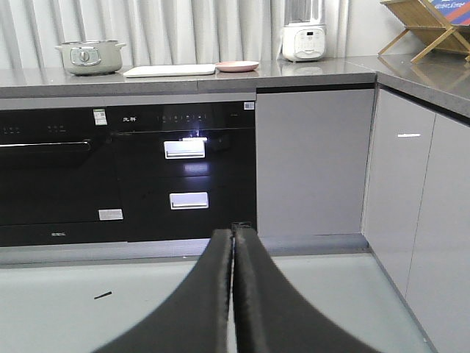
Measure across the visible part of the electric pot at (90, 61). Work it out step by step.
Physical size ≈ 13.7 cm
Endpoints: (90, 40), (91, 74)
Apparent size = √((91 - 90)² + (74 - 40)²) = 34 px
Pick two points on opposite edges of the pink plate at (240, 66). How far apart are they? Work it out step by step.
Physical size ≈ 17.9 cm
Endpoints: (216, 66), (257, 66)
Apparent size = 257 - 216 = 41 px
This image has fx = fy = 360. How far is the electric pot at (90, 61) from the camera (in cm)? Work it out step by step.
Distance = focal length · physical size / apparent size = 360 · 13.7 / 34 = 145.1 cm
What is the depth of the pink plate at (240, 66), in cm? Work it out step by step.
Distance = focal length · physical size / apparent size = 360 · 17.9 / 41 = 157.2 cm
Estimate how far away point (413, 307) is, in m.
1.173
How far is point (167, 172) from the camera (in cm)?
153.8
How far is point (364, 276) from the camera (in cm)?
153.2
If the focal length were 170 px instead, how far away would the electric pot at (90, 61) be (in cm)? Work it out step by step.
Distance = focal length · physical size / apparent size = 170 · 13.7 / 34 = 68.5 cm
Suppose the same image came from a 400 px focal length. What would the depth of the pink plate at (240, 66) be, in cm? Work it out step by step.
Distance = focal length · physical size / apparent size = 400 · 17.9 / 41 = 174.6 cm
